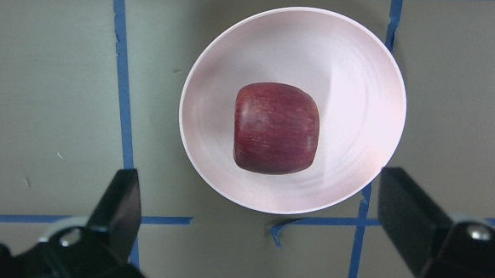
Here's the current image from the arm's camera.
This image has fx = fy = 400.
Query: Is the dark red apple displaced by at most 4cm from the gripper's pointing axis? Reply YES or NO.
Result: YES
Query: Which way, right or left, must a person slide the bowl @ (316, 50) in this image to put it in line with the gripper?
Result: left
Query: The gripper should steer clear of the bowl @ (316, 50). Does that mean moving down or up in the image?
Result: down
